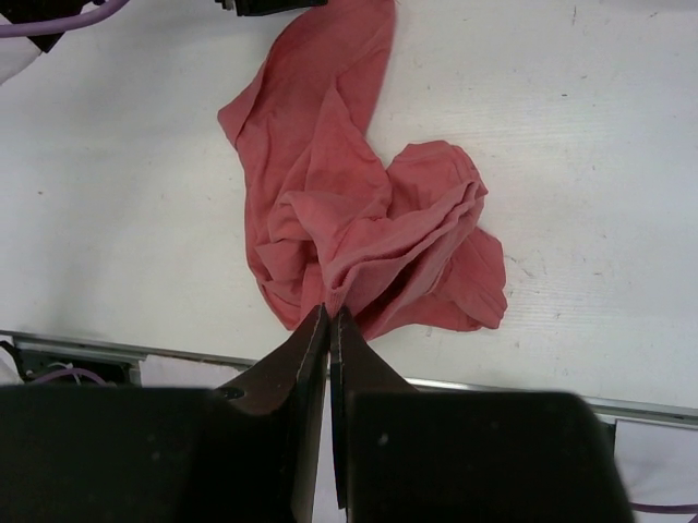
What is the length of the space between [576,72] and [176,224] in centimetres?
47.0

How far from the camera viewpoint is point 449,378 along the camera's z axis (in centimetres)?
47.5

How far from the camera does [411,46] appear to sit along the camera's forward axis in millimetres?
427

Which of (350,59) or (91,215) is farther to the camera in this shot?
(91,215)

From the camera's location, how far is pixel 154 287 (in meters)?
0.562

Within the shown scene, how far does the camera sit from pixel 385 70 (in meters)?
0.434

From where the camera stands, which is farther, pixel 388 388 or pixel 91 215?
pixel 91 215

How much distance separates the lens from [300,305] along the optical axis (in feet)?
1.481

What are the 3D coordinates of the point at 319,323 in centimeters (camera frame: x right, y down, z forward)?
(-0.9, 1.6, 12.5)

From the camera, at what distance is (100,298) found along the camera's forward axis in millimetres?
589

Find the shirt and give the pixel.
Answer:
(360, 218)

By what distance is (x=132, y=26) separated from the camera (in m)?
0.505

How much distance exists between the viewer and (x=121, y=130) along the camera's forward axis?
53.4cm

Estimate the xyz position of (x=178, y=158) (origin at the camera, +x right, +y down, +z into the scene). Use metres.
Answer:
(-0.209, -0.134, 0.519)

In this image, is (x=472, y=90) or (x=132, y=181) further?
(x=132, y=181)

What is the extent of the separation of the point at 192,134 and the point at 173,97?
1.95 inches

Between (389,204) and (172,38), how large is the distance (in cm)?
32.8

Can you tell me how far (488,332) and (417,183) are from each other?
178 mm
